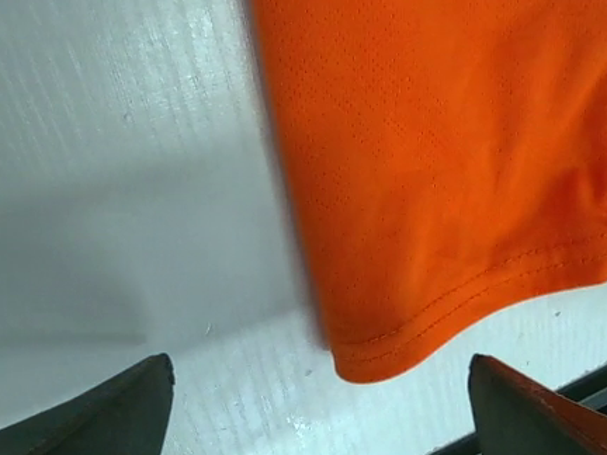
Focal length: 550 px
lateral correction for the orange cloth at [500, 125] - 5.5 cm to the right
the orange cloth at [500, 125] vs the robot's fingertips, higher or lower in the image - higher
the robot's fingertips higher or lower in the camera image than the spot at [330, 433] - higher
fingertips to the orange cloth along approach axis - 6.6 cm
